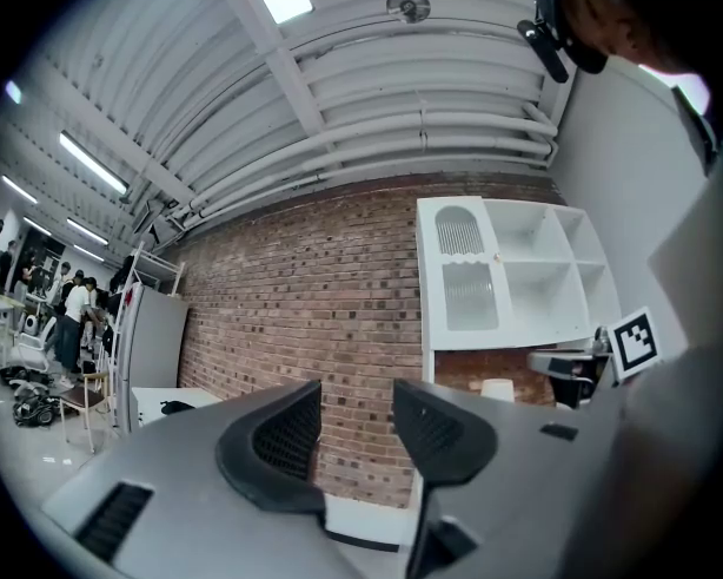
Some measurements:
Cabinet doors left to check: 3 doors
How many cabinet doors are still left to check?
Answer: 3 doors
What's the z-distance of the white hutch at x=499, y=276 from the camera? Roughly is fine.
Answer: 0.6 meters
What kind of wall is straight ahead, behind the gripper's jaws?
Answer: A brick wall
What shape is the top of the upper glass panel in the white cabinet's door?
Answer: Arched
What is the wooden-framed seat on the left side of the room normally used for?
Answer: Sitting on
